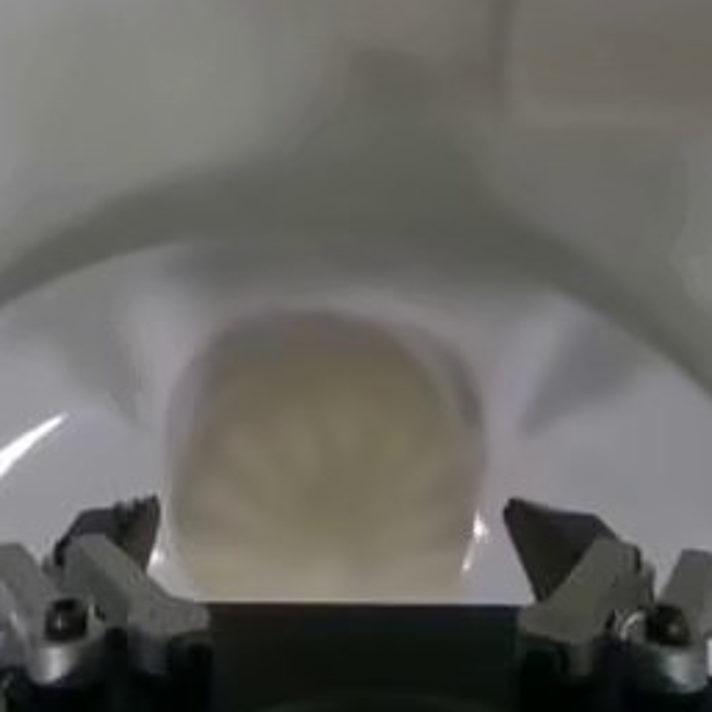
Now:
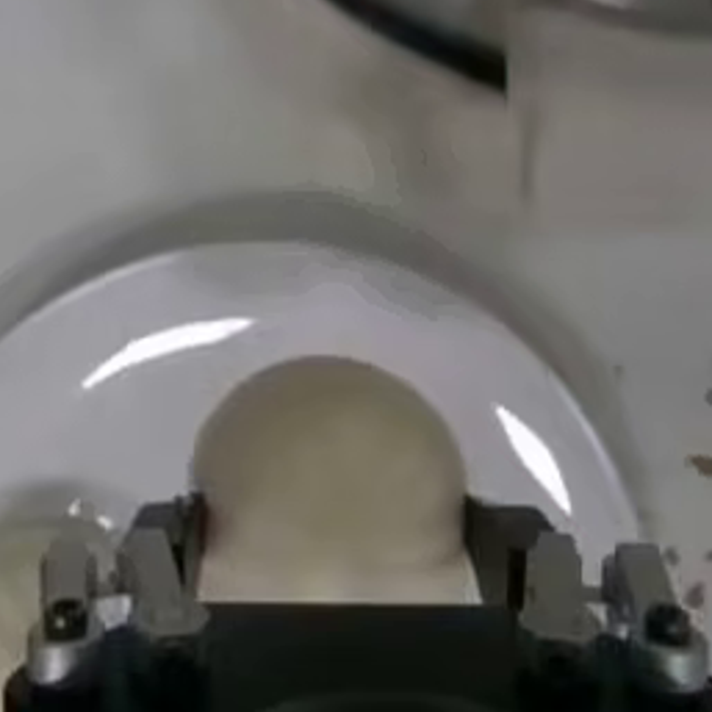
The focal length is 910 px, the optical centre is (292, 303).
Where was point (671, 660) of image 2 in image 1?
on the gripper
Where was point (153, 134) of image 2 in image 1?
[85, 85]
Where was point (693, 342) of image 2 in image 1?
out of view
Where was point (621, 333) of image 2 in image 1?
out of view
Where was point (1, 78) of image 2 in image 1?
out of view
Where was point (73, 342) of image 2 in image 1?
out of view
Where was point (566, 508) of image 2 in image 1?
out of view
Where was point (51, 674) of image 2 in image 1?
on the gripper
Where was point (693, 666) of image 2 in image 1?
on the gripper
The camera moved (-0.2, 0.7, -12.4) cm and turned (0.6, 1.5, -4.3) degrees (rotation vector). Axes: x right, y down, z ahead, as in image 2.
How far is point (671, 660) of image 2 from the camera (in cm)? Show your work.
Match in image 1: it moves with the camera, so can't triangulate
Depth by eye ~ 14.5 cm
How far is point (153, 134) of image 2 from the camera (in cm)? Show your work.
Match in image 1: (85, 85)
Lens distortion: small
Without the rotation = (85, 85) rotated by (-0.6, -1.5, 4.3) degrees = (77, 78)
Disparity in x = 77 - 153 = -76 px
Pixels from centre = 77 - 292 = -215 px
Depth = (focal length * move right - pixels from centre * move ahead) / disparity = (910 * (-0.2) - (-215) * (-12.4)) / (-76) = (-182 - 2666) / (-76) = -2848 / (-76) = 37.5 cm
